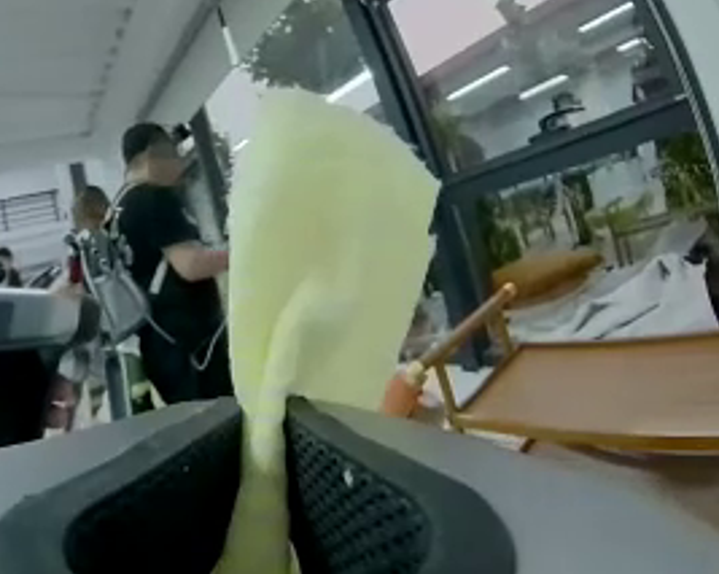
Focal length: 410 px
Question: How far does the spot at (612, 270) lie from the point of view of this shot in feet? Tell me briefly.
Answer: 4.6 feet.

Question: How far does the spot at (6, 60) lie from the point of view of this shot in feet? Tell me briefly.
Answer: 6.0 feet.

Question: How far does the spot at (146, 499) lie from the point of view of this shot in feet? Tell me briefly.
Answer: 0.2 feet.

